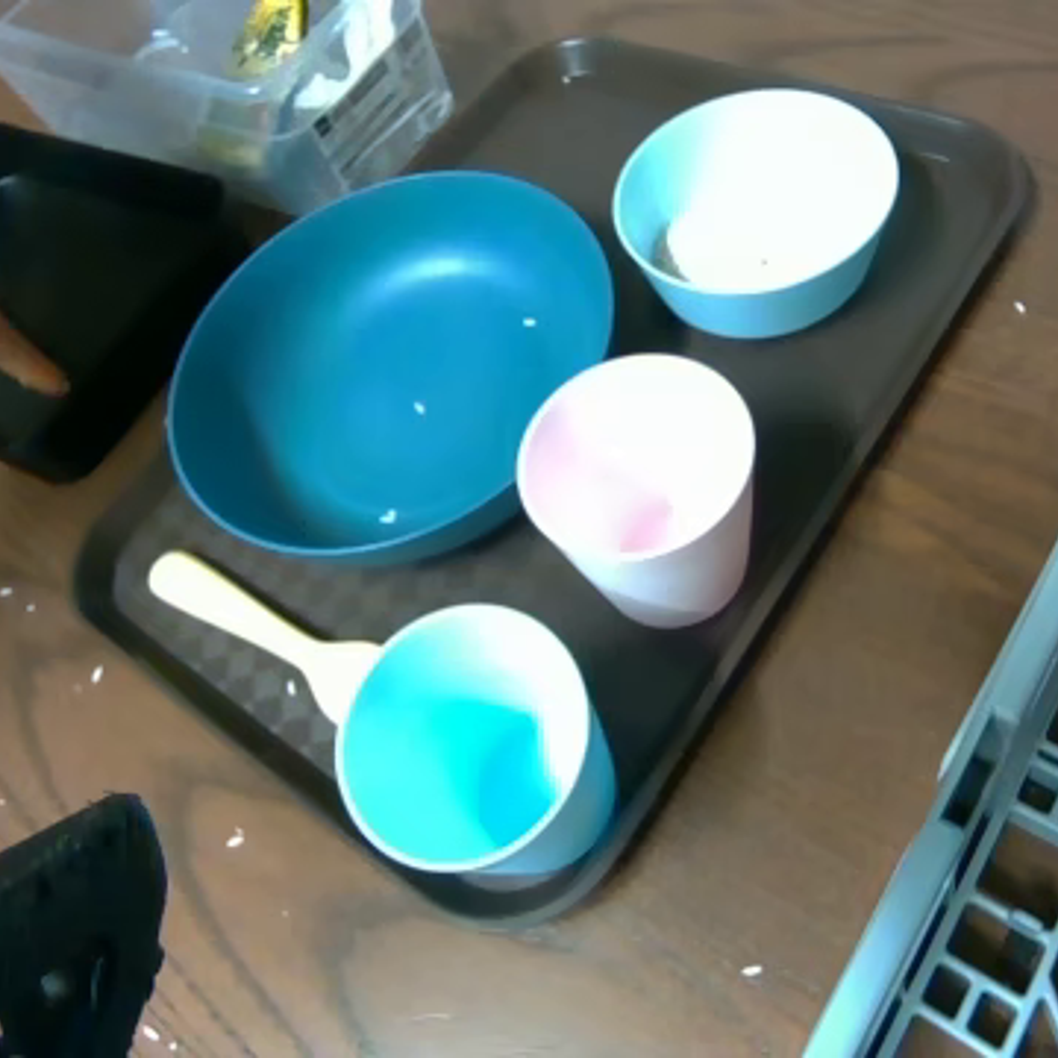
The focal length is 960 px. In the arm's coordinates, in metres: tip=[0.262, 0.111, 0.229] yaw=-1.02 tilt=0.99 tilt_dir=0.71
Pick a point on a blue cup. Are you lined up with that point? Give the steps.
Blue cup: at (474, 753)
Spot straight below the gripper: (795, 1026)
Offset right in the image ≈ -0.102 m
Offset up in the image ≈ 0.085 m
Image right, in the arm's axes = (cos(yaw), sin(yaw)) = (cos(-1.02), sin(-1.02)) = (0.523, -0.852)
Image up, in the arm's axes = (-sin(yaw), cos(yaw)) = (0.852, 0.523)
Move = offset right · image right + offset up · image up = -0.102 · (0.523, -0.852) + 0.085 · (0.852, 0.523) = (0.019, 0.131) m
Goal = tip + move = (0.262, 0.111) + (0.019, 0.131) = (0.281, 0.242) m
Distance to move = √(0.019² + 0.131²) = 0.132 m
Lined up (within 0.02 m)? 0.132 ≥ 0.02, so no
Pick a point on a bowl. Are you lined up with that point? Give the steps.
Bowl: at (401, 324)
Spot straight below the gripper: (795, 1026)
Offset right in the image ≈ -0.161 m
Offset up in the image ≈ 0.305 m
Image right, in the arm's axes = (cos(yaw), sin(yaw)) = (cos(-1.02), sin(-1.02)) = (0.523, -0.852)
Image up, in the arm's axes = (-sin(yaw), cos(yaw)) = (0.852, 0.523)
Move = offset right · image right + offset up · image up = -0.161 · (0.523, -0.852) + 0.305 · (0.852, 0.523) = (0.176, 0.297) m
Goal = tip + move = (0.262, 0.111) + (0.176, 0.297) = (0.438, 0.408) m
Distance to move = √(0.176² + 0.297²) = 0.345 m
Lined up (within 0.02 m)? 0.345 ≥ 0.02, so no
